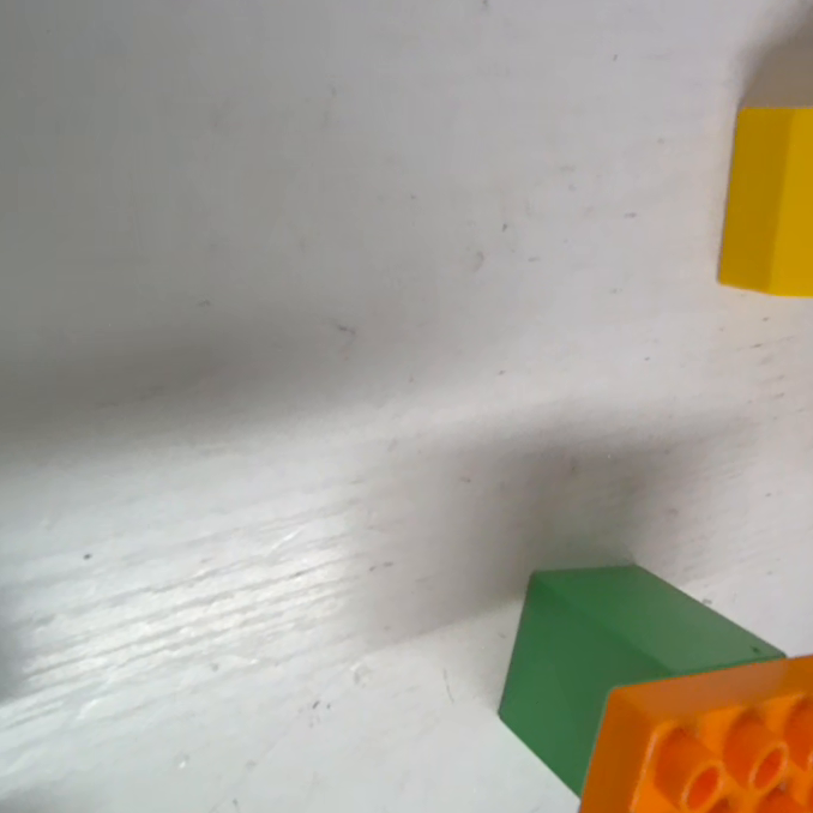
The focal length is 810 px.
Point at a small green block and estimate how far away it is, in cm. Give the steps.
Position in the image: (597, 662)
Edges: (503, 722), (687, 595)
Size in pixels = sqrt((687 - 503)^2 + (722 - 595)^2) = 224 px
Real size ≈ 4.4 cm
Depth = focal length * real size / size in pixels = 810 * 4.4 / 224 = 15.9 cm
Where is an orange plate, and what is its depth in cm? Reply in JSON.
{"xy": [722, 788], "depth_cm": 12.0}
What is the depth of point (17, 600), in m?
0.11
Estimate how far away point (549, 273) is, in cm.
14.0
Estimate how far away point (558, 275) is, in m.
0.14
